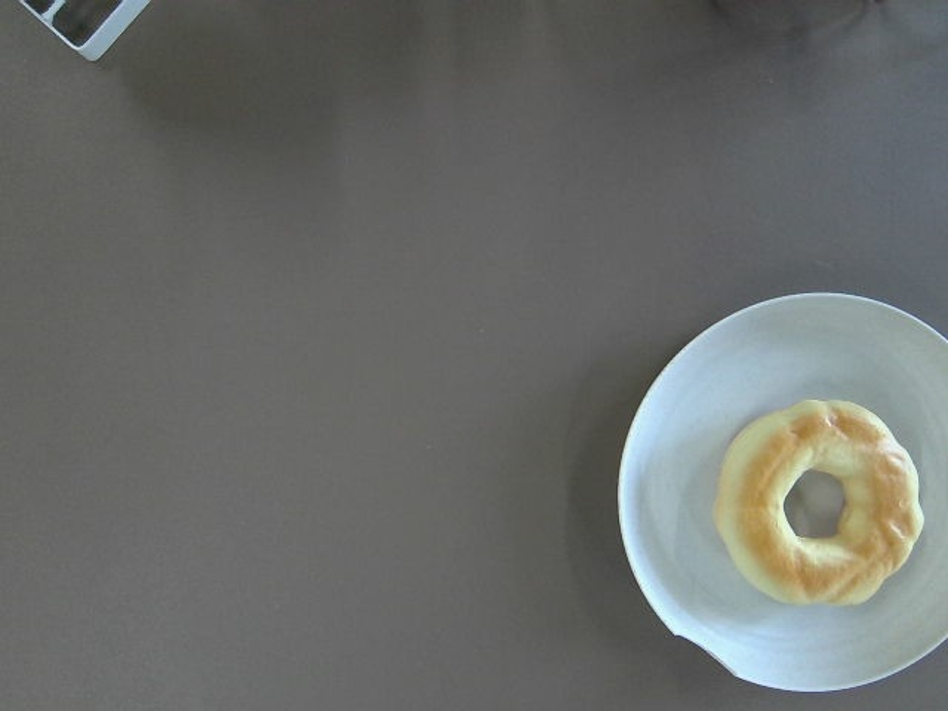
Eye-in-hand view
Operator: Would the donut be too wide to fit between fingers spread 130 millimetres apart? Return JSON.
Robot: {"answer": false}
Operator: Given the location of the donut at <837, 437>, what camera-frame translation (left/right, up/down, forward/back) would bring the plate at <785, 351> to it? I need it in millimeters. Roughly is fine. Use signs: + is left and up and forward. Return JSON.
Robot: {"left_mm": -15, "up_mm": -42, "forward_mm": -24}
